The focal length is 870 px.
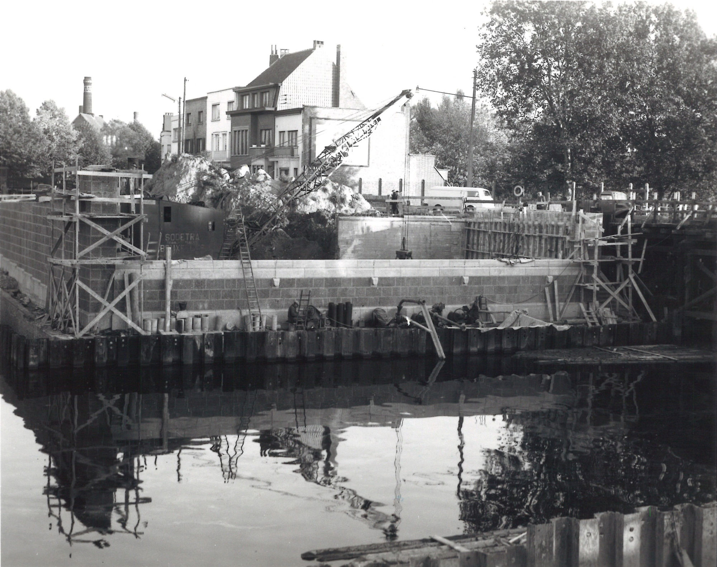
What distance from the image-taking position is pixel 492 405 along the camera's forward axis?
24.6 m

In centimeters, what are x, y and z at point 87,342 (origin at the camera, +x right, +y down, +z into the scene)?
(-814, 178, 2611)

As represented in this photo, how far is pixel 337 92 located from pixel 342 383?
45944 mm

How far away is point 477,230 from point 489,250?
1840mm

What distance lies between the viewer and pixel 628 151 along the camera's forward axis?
180 feet

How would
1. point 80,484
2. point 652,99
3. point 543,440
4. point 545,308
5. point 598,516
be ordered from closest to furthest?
1. point 598,516
2. point 80,484
3. point 543,440
4. point 545,308
5. point 652,99

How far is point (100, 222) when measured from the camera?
1077 inches

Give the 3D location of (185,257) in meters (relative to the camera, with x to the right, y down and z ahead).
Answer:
(-7.81, -1.18, 39.16)

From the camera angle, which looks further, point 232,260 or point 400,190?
point 400,190

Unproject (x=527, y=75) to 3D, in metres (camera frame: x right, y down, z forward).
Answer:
(10.67, -13.14, 54.75)

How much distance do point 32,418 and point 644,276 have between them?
25557mm

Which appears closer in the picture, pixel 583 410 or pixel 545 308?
pixel 583 410

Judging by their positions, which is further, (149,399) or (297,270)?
(297,270)

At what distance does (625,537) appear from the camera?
10.9 meters

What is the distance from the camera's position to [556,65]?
54250 mm

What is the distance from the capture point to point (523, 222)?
1495 inches

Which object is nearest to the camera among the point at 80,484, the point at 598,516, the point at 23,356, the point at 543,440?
the point at 598,516

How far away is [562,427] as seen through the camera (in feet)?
72.6

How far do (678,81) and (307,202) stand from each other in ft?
75.6

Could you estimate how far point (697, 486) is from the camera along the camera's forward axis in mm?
17203

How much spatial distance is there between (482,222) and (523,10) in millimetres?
18880

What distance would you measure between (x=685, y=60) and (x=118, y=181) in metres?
37.3

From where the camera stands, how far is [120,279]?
2759 centimetres
